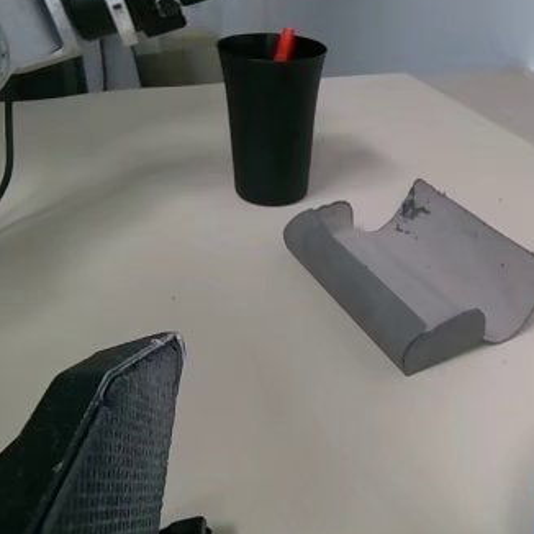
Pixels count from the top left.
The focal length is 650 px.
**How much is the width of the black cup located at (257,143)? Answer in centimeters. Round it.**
Around 7 centimeters

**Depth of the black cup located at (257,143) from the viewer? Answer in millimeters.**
Around 493 millimeters

